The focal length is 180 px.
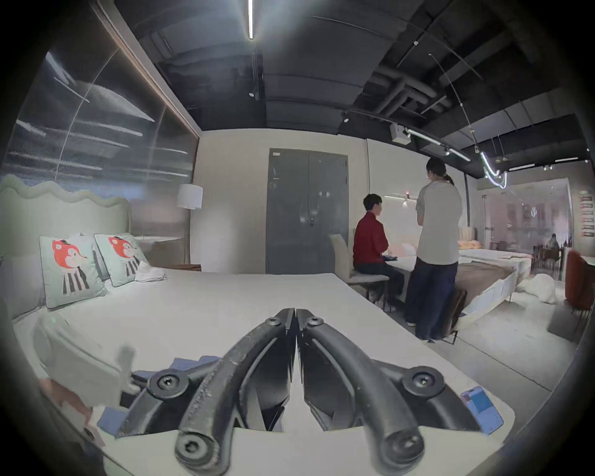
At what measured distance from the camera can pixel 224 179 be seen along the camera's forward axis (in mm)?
2722

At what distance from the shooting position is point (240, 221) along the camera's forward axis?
109.45 inches

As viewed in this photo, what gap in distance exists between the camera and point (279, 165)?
2.839 m

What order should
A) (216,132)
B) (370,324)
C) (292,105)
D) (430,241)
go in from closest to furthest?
(370,324), (430,241), (292,105), (216,132)

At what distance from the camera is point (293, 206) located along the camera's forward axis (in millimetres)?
2896

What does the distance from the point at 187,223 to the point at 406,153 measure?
4590 millimetres

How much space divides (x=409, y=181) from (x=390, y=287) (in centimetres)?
271.5

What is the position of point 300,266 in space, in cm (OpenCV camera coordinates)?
(5.7, 46.9, 294.9)

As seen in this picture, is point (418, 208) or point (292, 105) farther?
point (292, 105)

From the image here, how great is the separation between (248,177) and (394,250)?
2.674 meters

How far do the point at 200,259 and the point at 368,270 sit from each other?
255.6 cm

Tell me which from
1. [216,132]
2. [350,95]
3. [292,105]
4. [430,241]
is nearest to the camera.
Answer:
[430,241]

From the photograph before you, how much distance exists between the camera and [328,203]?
296.8 centimetres

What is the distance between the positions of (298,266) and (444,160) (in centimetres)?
462.7

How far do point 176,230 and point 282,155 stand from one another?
211.7 cm

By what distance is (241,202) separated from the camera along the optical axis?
2776 millimetres

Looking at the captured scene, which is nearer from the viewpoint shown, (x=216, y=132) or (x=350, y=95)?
(x=350, y=95)

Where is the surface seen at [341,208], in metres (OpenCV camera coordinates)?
(0.764, -0.523, 2.994)

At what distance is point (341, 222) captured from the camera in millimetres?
3005

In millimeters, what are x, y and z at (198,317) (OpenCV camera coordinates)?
(-378, 305, 564)

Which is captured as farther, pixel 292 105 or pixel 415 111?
pixel 415 111

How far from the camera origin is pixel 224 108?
2.590 metres

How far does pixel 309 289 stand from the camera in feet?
3.294
